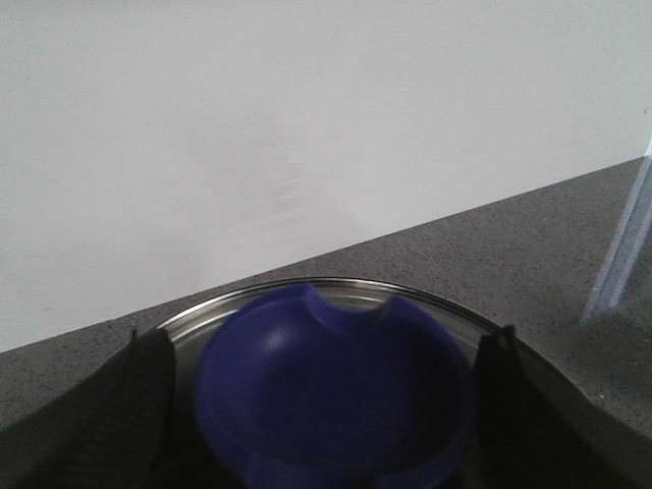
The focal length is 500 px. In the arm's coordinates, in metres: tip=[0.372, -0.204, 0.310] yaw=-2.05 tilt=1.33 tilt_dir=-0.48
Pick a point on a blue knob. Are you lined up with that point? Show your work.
Blue knob: pixel (320, 396)
Going straight down, the gripper lands at: (324, 371)
Offset right in the picture ≈ -0.001 m
Offset up in the picture ≈ -0.007 m
Picture right, in the arm's axes = (cos(yaw), sin(yaw)) = (cos(-2.05), sin(-2.05)) = (-0.461, -0.887)
Picture up, in the arm's axes = (-sin(yaw), cos(yaw)) = (0.887, -0.461)
Move = offset right × picture right + offset up × picture up = -0.001 × (-0.461, -0.887) + (-0.007) × (0.887, -0.461) = (-0.006, 0.004) m
New position = tip + move = (0.372, -0.204) + (-0.006, 0.004) = (0.366, -0.200) m
Length of the move = √((-0.006)² + 0.004²) = 0.007 m
Lined up (within 0.02 m)? 0.007 < 0.02, so yes
